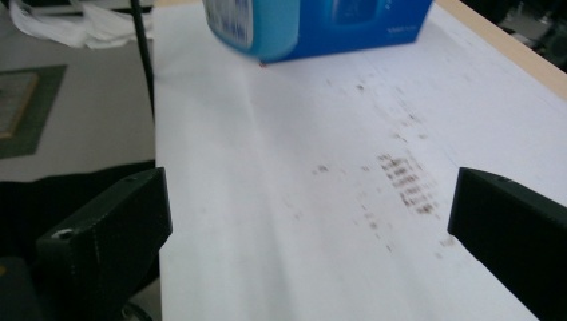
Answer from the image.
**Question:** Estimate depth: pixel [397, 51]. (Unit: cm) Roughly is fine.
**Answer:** 43 centimeters

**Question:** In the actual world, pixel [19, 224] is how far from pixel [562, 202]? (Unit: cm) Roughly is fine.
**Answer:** 58 centimeters

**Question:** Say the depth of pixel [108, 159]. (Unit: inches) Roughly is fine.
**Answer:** 44 inches

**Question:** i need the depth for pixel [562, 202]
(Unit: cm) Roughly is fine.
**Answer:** 28 centimeters

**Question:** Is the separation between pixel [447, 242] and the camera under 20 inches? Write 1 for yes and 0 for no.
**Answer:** 1

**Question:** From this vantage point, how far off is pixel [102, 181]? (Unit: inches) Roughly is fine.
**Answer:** 17 inches

